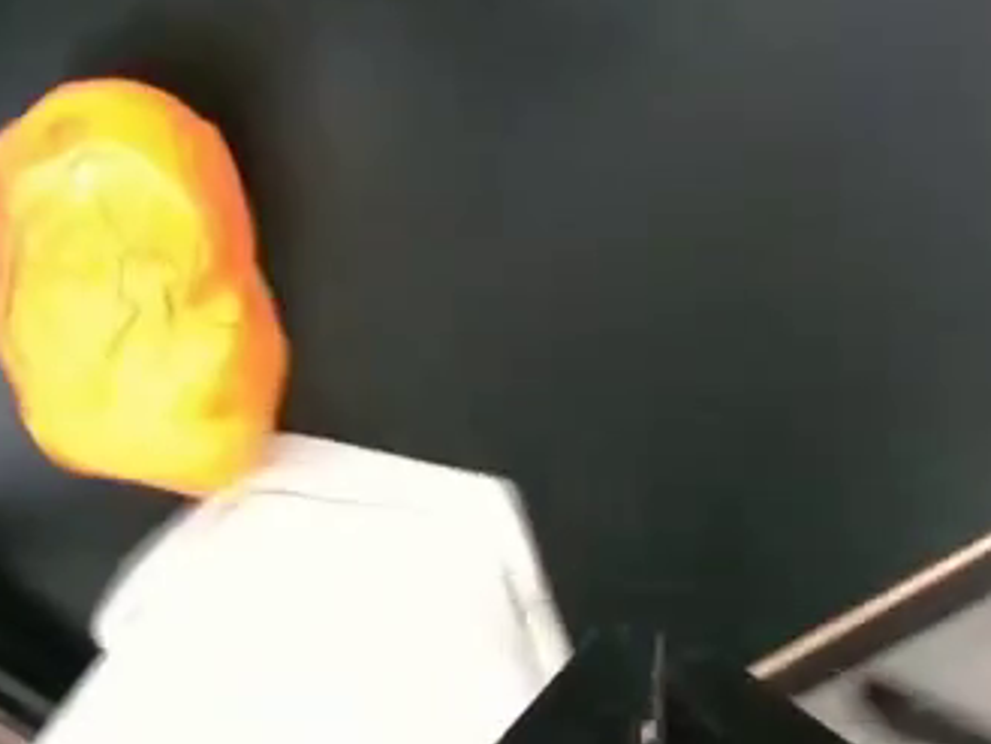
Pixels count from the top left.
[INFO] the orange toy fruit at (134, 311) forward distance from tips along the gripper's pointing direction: 8.8 cm
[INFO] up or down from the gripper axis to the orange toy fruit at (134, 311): up
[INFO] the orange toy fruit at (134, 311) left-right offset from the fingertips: left by 9.1 cm
